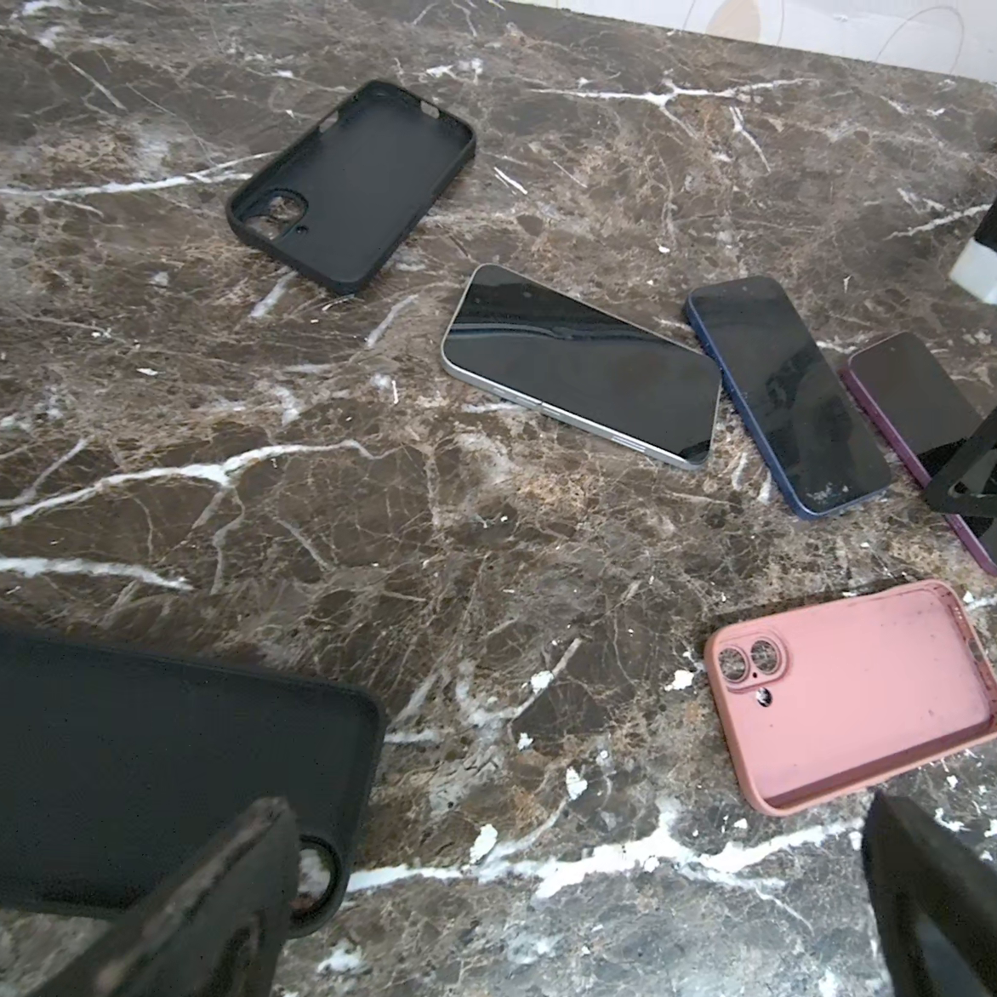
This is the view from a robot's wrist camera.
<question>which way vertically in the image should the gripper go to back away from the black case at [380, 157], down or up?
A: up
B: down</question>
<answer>B</answer>
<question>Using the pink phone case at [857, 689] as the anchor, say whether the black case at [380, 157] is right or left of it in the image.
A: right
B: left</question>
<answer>B</answer>
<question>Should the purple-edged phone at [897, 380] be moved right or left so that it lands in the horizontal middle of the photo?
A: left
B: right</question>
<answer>A</answer>
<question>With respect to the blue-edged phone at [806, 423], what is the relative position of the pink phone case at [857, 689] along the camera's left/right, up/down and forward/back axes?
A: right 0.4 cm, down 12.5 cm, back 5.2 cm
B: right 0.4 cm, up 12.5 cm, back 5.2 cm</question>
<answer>A</answer>
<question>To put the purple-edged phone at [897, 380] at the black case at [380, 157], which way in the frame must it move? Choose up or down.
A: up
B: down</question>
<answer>A</answer>
